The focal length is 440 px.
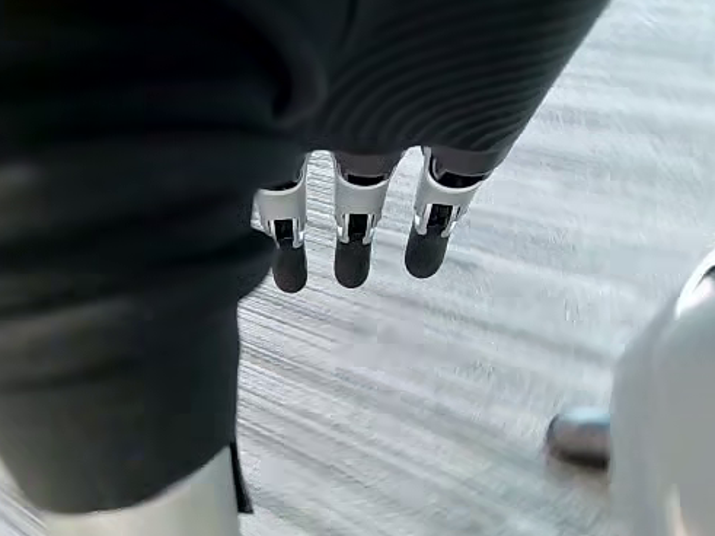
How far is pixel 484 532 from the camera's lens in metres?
0.47

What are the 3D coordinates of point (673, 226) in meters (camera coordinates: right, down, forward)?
(0.348, -0.044, 0.525)

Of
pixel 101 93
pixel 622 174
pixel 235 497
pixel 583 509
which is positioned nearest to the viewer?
pixel 101 93

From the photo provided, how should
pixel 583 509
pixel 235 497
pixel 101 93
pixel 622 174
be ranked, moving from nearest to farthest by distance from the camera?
pixel 101 93 < pixel 235 497 < pixel 583 509 < pixel 622 174

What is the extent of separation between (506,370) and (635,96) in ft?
1.19

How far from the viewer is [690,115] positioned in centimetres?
55.7

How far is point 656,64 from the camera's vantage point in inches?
22.91

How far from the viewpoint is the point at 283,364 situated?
57.8cm

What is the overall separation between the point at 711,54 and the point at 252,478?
75.7 centimetres

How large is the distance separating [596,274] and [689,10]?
1.142 feet

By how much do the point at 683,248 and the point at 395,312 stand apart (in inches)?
12.60

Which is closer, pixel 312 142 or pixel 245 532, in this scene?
pixel 312 142

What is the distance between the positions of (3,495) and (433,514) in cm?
67.2

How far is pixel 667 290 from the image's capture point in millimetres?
506

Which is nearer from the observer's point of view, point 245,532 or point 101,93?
point 101,93

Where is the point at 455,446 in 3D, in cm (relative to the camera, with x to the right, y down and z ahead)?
(11.3, 20.7, 50.2)

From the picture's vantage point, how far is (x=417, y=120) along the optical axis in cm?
8.5

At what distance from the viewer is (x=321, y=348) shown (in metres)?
0.57

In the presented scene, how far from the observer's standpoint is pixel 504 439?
49.4 centimetres

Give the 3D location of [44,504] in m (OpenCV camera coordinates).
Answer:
(-0.045, 0.034, 0.056)

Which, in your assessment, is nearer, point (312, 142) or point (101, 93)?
point (101, 93)

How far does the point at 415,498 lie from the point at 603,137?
0.48 metres

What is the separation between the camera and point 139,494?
5.7cm
